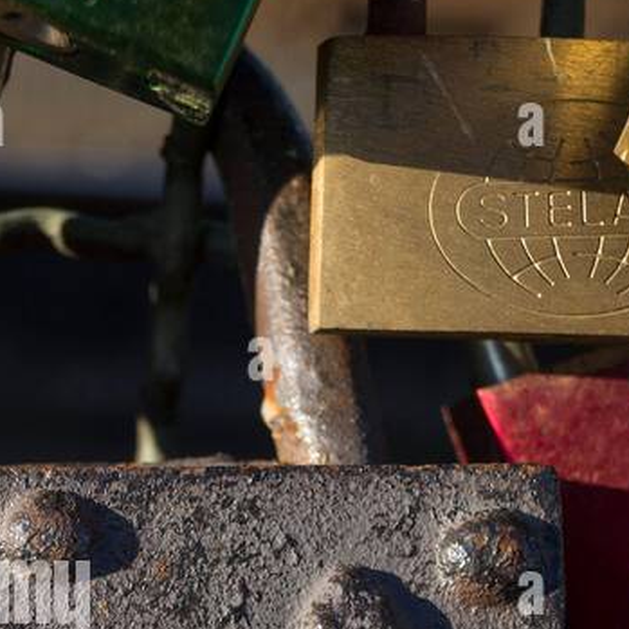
- Find the depth of the metal shackle at (282, 274).
- 36.3 cm
